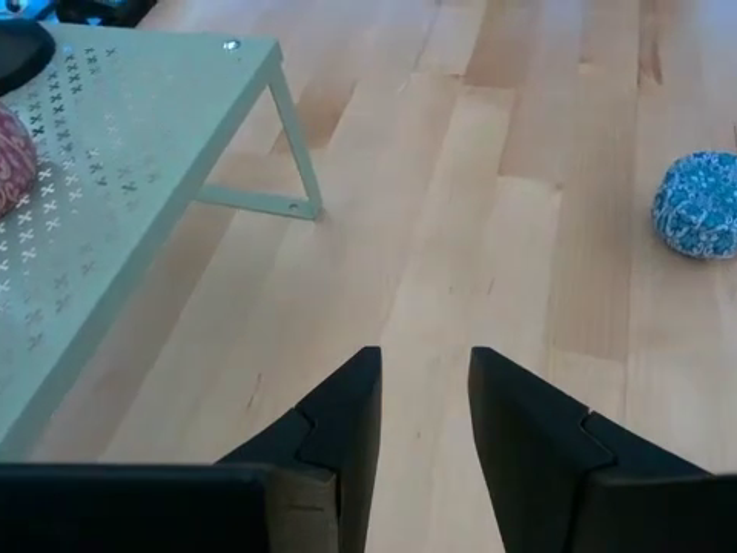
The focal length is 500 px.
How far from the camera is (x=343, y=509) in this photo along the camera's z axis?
0.060m

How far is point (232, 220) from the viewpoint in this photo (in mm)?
385

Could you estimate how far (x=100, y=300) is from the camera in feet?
0.610

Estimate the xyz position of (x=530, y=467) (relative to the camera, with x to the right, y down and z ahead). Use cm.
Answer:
(2.4, 2.8, 7.2)

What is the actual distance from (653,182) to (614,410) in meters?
0.177

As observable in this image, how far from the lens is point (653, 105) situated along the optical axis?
1.283 feet

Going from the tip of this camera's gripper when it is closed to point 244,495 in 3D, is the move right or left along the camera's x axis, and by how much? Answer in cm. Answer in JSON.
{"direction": "left", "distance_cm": 2.1}

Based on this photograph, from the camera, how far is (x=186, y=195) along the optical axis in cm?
21.9

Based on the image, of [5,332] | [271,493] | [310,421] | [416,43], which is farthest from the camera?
[416,43]

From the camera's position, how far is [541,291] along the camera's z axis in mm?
315

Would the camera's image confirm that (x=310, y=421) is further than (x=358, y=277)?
No

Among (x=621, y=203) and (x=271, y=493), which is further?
(x=621, y=203)

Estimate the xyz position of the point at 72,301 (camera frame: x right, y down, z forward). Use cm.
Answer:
(-11.0, 0.9, 18.6)

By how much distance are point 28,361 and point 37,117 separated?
5.66 inches

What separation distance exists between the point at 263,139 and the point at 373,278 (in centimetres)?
17.9

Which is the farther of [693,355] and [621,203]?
[621,203]

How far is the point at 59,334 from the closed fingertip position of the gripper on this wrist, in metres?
0.142

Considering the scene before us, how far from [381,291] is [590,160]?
0.619 ft

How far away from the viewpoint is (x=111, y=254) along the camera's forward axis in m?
0.197

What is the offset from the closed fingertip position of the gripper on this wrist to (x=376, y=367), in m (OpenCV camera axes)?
(-0.011, -0.003, -0.016)

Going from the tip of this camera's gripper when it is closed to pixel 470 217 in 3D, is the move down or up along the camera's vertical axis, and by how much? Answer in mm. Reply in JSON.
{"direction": "up", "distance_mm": 62}

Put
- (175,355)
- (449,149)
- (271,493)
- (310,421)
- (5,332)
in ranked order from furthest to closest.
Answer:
(449,149)
(175,355)
(5,332)
(310,421)
(271,493)

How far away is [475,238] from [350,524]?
0.965 feet

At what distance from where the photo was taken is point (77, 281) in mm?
191

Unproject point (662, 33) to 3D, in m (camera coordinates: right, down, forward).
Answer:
(0.263, -0.218, 0.438)

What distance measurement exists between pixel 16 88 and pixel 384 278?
235 millimetres

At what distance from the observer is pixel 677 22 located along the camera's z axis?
0.443 meters
